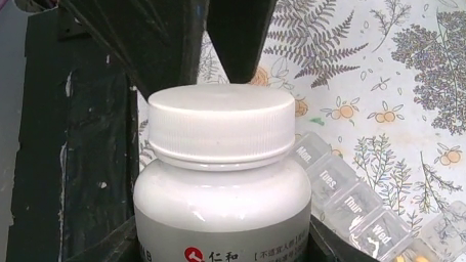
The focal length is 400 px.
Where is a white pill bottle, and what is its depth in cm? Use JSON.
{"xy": [221, 200], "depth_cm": 9.5}
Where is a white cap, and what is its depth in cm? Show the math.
Position in the image: (214, 123)
Endpoints: (149, 123), (294, 123)
Size in the image = 294 - 149 = 145 px
True size: about 3.6 cm
Depth = focal length * true size / size in the image = 400 * 3.6 / 145 = 9.9 cm
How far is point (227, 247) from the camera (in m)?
0.096
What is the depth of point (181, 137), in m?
0.094
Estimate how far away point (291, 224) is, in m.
0.101
